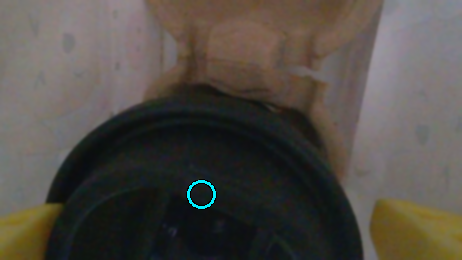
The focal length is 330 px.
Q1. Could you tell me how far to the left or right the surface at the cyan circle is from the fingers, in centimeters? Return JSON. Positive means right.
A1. {"right_cm": -0.5}

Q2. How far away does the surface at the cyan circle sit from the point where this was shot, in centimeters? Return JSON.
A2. {"answer_cm": 6.8}

